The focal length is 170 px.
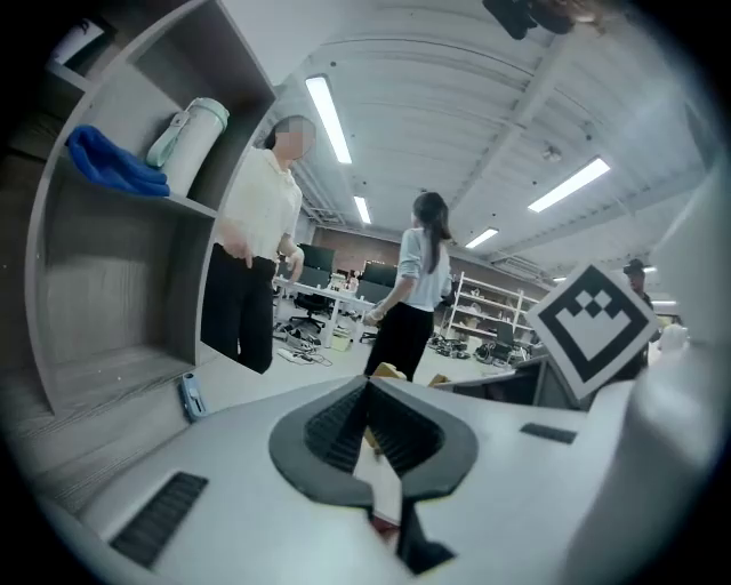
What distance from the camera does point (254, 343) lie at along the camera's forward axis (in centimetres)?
69.1

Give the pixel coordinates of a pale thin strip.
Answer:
(383, 472)

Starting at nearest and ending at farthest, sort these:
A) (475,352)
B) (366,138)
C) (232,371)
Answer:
(232,371) < (366,138) < (475,352)

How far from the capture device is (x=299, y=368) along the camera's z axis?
157.1cm

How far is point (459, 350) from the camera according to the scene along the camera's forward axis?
3622mm

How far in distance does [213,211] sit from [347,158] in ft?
7.326

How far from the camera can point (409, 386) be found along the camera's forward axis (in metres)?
0.090

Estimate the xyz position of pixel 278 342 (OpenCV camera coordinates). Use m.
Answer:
(-1.054, 0.609, 1.950)

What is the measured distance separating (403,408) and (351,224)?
5005 mm

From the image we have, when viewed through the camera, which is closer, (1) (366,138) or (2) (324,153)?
(1) (366,138)

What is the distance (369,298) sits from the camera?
2204 mm

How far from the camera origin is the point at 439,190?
2.580m

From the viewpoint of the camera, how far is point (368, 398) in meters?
0.097

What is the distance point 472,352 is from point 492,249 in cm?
283.4

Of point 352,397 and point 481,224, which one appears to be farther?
point 481,224

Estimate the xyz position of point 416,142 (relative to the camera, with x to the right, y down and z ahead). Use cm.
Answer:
(66.8, -192.3, 173.4)

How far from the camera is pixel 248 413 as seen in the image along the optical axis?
0.181ft

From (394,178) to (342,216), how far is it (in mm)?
2117
